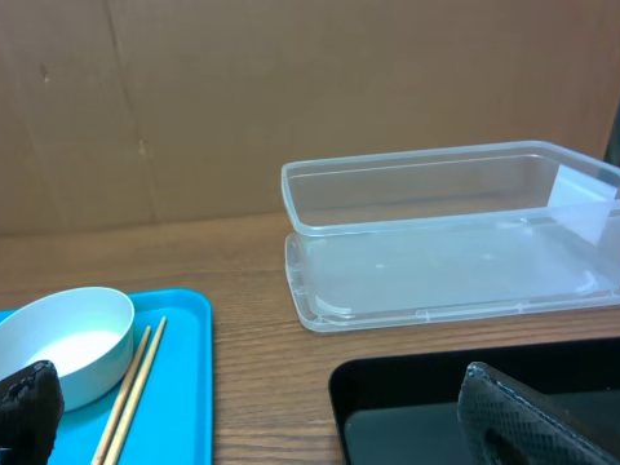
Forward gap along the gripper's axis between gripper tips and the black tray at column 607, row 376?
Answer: 15.6 centimeters
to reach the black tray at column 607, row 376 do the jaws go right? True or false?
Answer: true
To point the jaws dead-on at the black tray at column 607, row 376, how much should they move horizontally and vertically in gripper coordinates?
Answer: right by 24.8 centimeters, then down by 14.6 centimeters
